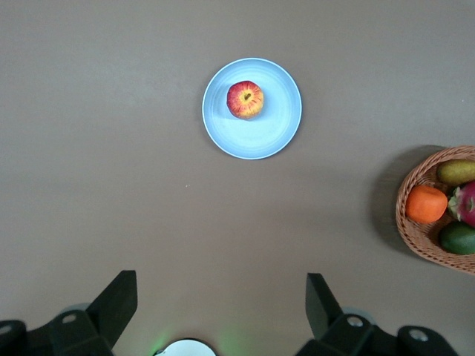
Estimate how much forward motion is left before the fingertips draw even with the apple. 38.3 centimetres.
Along the gripper's own up/down axis, how far is the apple from the gripper's pointing line? Up by 17.6 centimetres.
How far laterally do the gripper fingers have to travel to be aligned with the apple? Right by 2.0 centimetres.
